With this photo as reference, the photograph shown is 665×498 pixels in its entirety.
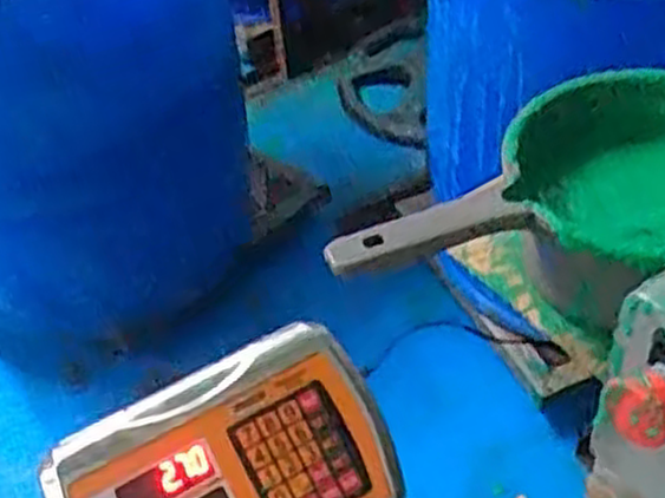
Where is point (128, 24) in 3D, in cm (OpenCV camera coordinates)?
(-29.6, -32.3, 140.2)

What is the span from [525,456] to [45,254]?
0.86 metres

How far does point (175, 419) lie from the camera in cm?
66.7

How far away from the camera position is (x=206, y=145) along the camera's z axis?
5.565 ft

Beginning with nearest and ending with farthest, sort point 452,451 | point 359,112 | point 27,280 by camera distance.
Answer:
1. point 452,451
2. point 27,280
3. point 359,112

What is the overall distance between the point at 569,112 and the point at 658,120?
62mm

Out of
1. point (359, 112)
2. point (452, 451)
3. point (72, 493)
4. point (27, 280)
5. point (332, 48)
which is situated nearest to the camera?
point (72, 493)

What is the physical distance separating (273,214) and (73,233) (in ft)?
1.25

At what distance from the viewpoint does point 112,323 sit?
1702mm

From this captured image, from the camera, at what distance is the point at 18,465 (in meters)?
1.52

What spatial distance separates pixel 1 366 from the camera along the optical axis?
1642mm

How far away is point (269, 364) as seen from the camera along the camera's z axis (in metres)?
0.69

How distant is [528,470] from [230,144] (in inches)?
30.84

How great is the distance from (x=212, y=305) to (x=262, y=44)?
0.67m

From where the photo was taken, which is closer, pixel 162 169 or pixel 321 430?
pixel 321 430

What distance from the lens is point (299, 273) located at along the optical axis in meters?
1.77

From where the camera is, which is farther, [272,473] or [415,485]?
[415,485]

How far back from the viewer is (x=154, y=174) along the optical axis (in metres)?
1.66

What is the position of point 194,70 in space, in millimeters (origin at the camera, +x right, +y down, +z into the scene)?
(-220, -282, 1533)

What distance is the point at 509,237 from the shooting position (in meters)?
0.68

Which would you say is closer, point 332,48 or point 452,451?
point 452,451

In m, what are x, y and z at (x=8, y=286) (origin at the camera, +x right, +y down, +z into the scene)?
(-0.553, 0.065, 1.615)

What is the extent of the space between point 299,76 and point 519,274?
5.734ft
